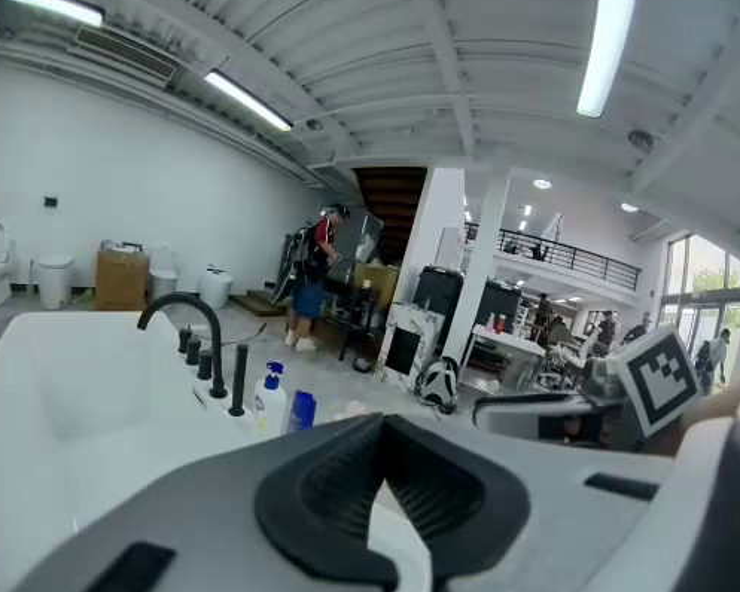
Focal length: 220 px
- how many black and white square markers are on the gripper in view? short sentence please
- there is one square marker in view.
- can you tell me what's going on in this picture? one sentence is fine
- a gripper is held next to a white bathtub in a big showroom-like space, with toilets along the wall, a person standing near a staircase and more people in the background.
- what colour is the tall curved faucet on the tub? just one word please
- black
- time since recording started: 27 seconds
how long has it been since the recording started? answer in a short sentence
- it's been 27 seconds since the recording started.
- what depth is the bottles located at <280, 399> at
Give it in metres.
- 0.4m
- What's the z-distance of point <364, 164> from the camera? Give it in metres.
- 3.2m
